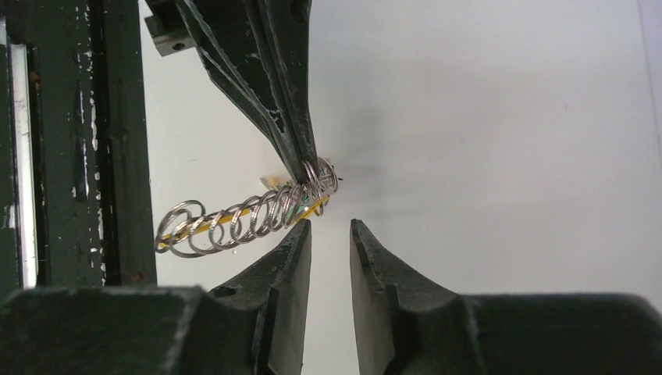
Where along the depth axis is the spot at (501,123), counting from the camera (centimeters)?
Roughly 42.6 centimeters from the viewpoint.

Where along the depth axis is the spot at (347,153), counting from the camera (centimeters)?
Roughly 36.6 centimeters from the viewpoint.

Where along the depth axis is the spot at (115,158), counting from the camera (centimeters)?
Roughly 31.0 centimeters from the viewpoint.

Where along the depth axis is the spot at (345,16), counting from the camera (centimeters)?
Roughly 37.9 centimeters from the viewpoint.

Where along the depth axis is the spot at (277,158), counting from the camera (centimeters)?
Roughly 34.5 centimeters from the viewpoint.

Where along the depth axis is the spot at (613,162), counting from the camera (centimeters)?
Roughly 47.6 centimeters from the viewpoint.

